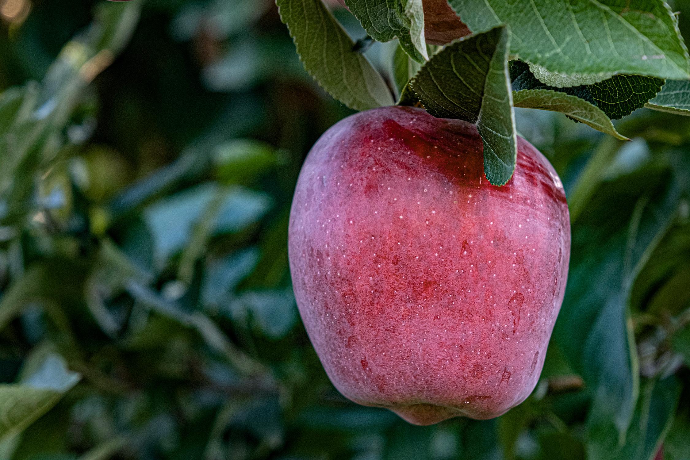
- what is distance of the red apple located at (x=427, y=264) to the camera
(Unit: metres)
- approx. 0.260 metres
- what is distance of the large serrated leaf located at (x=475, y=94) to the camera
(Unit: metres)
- approx. 0.247 metres
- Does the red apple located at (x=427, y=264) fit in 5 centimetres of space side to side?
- nope
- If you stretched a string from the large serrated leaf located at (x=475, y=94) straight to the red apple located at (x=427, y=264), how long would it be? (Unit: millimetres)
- approx. 47 millimetres
